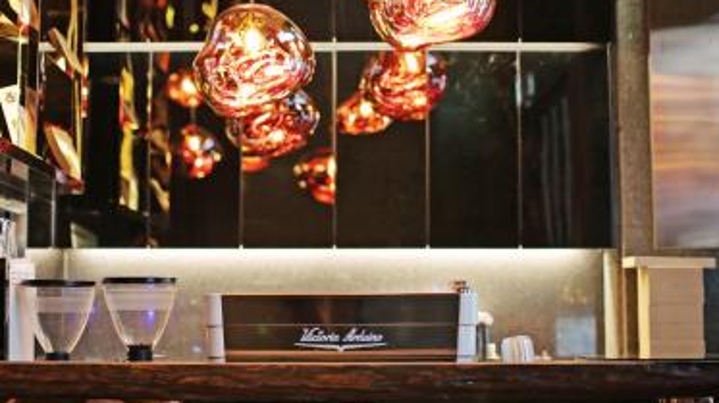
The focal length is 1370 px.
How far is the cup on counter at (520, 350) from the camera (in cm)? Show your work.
Edges: (500, 349), (534, 349)
Actual size ≈ 12.8 cm
Size in the image = 534 - 500 = 34 px
Distance = focal length * actual size / size in the image = 1370 * 12.8 / 34 = 515.8 cm
